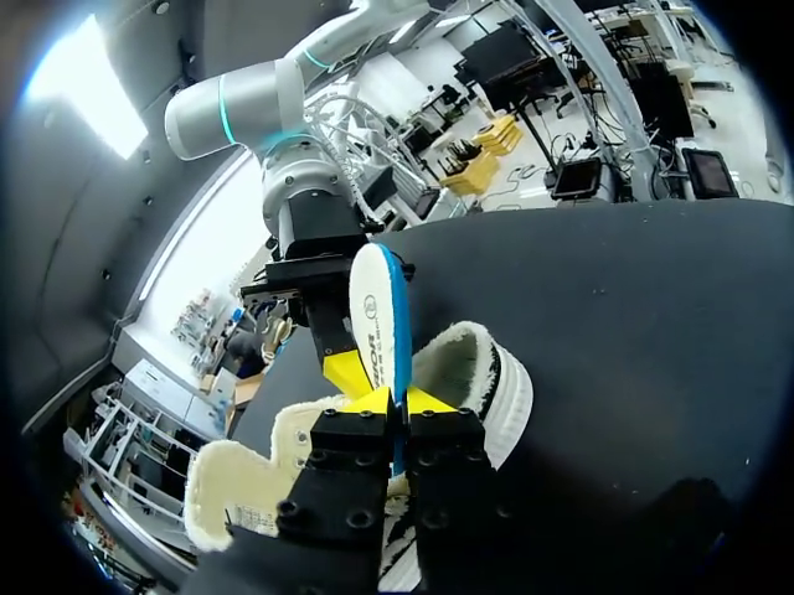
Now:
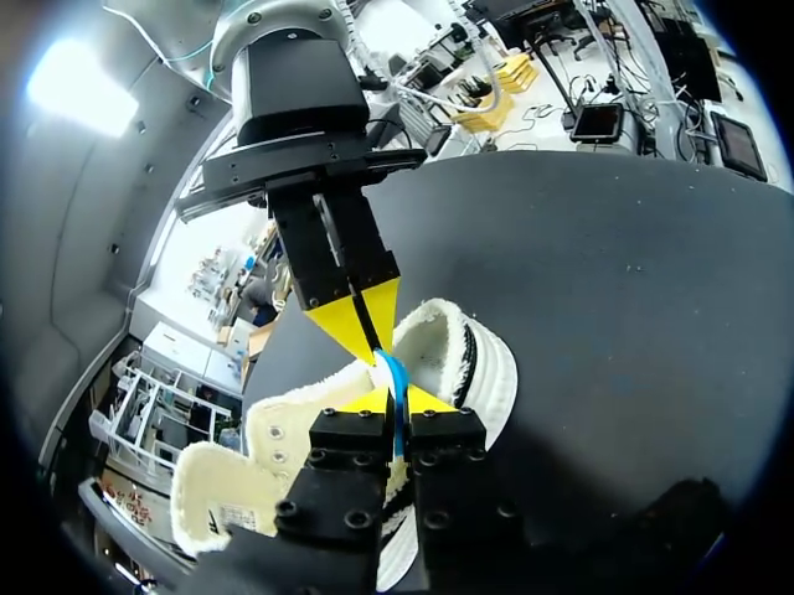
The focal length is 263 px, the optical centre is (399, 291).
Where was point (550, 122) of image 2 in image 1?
[533, 182]
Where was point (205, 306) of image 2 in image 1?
[189, 351]
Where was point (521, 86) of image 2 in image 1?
[506, 148]
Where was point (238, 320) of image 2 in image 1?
[223, 370]
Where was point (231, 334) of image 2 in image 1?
[214, 382]
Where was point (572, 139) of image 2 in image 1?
[553, 197]
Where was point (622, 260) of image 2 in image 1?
[588, 288]
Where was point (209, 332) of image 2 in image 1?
[191, 378]
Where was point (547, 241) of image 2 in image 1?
[528, 282]
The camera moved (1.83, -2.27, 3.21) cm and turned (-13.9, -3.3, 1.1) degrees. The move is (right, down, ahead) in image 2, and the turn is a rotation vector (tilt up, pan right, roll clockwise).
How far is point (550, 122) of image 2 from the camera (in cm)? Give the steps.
Match in image 1: (533, 182)
Lens distortion: too large to triangulate
Estimated depth ≈ 129.9 cm
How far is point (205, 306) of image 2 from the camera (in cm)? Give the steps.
Match in image 1: (189, 351)
Lens distortion: too large to triangulate
Estimated depth ≈ 365.5 cm
